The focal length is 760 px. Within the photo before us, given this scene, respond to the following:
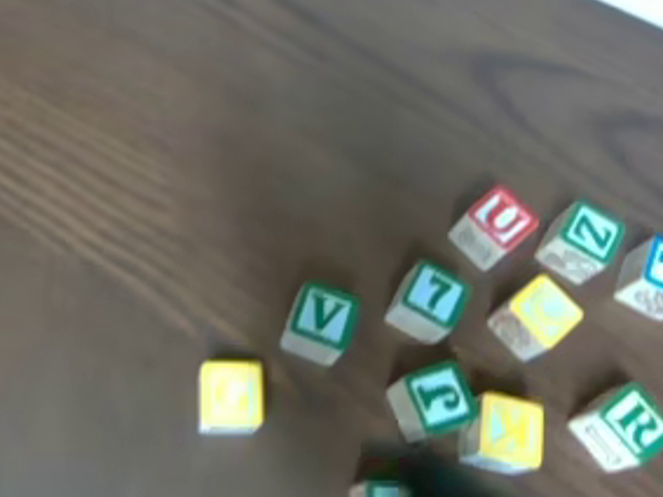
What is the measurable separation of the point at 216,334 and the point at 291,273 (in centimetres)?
5.6

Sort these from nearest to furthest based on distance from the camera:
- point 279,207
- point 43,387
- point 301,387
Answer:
point 43,387 < point 301,387 < point 279,207

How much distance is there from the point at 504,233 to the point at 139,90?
232 mm

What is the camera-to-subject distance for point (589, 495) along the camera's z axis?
43.0cm

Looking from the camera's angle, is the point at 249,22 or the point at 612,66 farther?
the point at 612,66

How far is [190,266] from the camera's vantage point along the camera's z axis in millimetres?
427

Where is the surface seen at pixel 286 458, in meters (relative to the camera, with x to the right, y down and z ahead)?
(-0.024, 0.107, 0.400)

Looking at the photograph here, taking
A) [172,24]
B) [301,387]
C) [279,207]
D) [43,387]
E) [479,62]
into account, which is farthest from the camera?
[479,62]

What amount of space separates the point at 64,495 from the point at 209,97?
0.816 ft

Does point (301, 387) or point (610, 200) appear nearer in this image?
point (301, 387)

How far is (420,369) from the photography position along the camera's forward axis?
43.5 centimetres

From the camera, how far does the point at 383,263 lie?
1.489 ft

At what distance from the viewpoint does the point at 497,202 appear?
44.9 centimetres

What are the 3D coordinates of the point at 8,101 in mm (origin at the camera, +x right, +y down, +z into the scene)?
(-199, -90, 440)

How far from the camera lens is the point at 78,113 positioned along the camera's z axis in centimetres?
44.8

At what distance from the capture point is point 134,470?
1.247 feet

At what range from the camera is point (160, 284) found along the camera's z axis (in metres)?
0.419

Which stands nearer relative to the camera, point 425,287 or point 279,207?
point 425,287

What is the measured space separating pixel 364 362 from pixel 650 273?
16.2cm

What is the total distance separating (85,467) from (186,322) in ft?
0.302

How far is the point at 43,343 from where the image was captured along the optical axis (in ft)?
1.285

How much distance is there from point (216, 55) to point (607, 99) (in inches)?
10.11

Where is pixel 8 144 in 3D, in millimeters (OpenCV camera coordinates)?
(-194, -62, 430)
